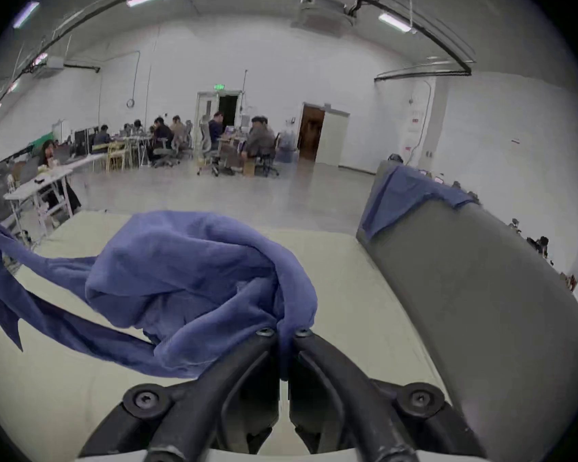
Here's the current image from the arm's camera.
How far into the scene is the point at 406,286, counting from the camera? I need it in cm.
The point at 406,286 sits 69.0 cm from the camera.
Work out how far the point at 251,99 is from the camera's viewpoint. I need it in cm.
The estimated depth of the point at 251,99 from the camera is 535.9 cm.
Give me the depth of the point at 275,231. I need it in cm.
Relative to the camera, the point at 275,231 sits at a depth of 108.0 cm.
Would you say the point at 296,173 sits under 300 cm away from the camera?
nope
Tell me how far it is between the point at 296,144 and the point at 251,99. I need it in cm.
The actual distance between the point at 296,144 and the point at 251,99 is close to 218.7 cm.
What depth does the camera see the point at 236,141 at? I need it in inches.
The estimated depth of the point at 236,141 from the camera is 143.6 in.
